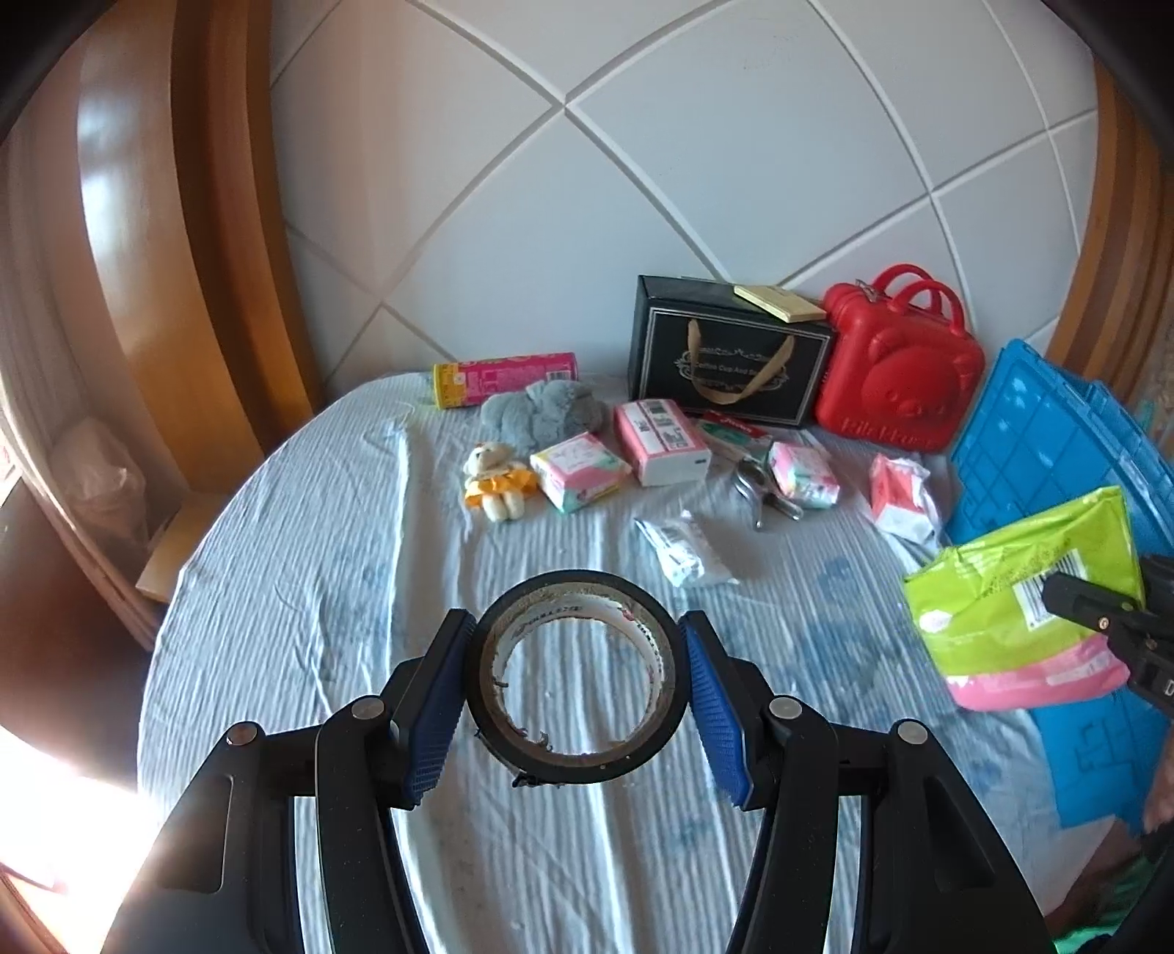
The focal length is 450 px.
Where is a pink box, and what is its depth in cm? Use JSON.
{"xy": [661, 441], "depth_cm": 53.0}
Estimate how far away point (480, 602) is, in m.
0.430
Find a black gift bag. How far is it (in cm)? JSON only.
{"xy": [727, 360], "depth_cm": 58.4}
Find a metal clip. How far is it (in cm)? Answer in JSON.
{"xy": [764, 492], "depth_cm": 52.6}
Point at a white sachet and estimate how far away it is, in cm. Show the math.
Pixel: (683, 551)
Edges: (661, 568), (706, 537)
Span in pixels = √((706 − 661)² + (568 − 537)²) = 55 px
Physical span ≈ 5.7 cm
Distance = focal length × physical span ÷ span in pixels = 450 × 5.7 ÷ 55 = 46.6 cm
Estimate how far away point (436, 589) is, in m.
0.436
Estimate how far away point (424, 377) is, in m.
0.687
